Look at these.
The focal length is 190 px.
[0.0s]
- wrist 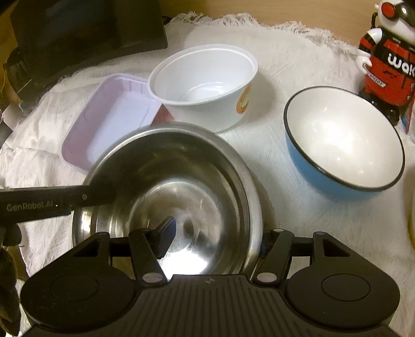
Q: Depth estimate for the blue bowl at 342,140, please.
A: about 8.1 inches
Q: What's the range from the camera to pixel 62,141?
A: about 8.3 inches
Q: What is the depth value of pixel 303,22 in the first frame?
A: about 9.9 inches
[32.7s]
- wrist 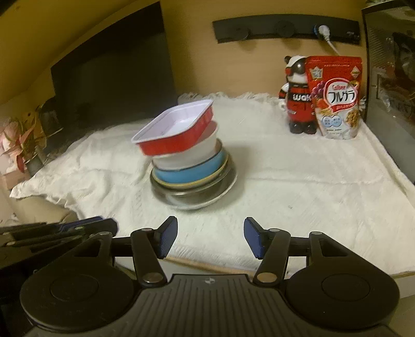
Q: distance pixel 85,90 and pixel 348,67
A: about 39.4 inches
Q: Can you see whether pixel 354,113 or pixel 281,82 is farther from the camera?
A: pixel 281,82
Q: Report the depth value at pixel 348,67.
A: about 14.8 inches
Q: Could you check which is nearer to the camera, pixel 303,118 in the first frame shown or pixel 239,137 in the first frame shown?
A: pixel 303,118 in the first frame shown
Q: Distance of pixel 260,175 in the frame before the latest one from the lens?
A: about 8.2 inches
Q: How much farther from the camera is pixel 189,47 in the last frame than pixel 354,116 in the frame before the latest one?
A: 16.0 inches
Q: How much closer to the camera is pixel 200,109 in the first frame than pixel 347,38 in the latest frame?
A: 6.0 inches
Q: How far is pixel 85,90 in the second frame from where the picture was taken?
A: about 27.0 inches
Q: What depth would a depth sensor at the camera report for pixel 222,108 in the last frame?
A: about 24.7 inches
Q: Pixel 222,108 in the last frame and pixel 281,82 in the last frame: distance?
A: about 8.8 inches
